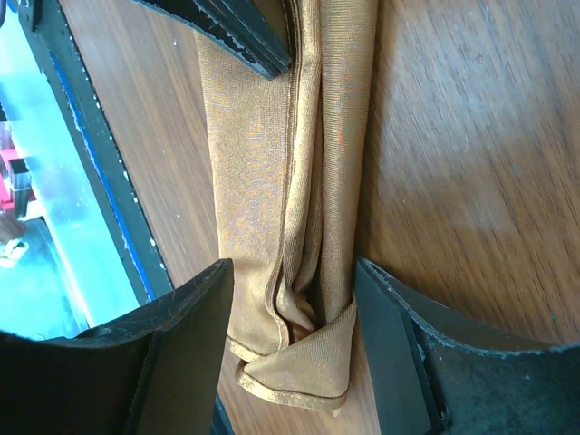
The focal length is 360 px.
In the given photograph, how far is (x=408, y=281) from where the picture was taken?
136 mm

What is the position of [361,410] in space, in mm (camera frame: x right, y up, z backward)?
(33, -97, -183)

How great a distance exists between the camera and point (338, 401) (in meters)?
0.166

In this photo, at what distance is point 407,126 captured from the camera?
117mm

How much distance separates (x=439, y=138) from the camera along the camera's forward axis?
0.111m

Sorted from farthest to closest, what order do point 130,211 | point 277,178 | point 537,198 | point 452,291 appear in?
point 130,211, point 277,178, point 452,291, point 537,198

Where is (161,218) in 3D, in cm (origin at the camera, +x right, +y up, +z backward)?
(-11.4, 0.4, -29.8)

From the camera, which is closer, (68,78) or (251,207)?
(251,207)

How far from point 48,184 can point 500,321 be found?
0.677 meters

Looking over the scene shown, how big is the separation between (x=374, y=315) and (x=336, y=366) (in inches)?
2.14

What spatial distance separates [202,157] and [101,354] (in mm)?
181

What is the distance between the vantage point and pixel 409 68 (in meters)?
0.111

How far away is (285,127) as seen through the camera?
0.145 m

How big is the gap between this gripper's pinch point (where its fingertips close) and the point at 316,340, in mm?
34

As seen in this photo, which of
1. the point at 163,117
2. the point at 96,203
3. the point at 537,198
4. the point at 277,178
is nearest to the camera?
the point at 537,198

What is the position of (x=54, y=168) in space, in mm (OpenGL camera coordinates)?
(-353, 80, -513)

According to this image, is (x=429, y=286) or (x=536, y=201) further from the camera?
(x=429, y=286)

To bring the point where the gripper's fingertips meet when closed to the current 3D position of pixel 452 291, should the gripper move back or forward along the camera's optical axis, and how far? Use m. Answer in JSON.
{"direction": "back", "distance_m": 0.026}

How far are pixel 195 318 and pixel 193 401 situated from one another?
22 mm

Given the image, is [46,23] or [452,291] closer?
[452,291]

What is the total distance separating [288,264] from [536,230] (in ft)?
0.284

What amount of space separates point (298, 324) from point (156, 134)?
0.178 metres

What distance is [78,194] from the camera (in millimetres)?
457

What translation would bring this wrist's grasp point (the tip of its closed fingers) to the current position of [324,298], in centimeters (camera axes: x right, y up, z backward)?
(1.3, -1.4, -0.2)

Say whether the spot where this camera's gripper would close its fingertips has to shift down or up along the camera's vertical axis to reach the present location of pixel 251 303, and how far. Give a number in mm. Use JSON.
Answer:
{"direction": "down", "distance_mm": 23}

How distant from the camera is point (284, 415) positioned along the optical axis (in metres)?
0.249

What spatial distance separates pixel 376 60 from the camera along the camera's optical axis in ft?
0.385
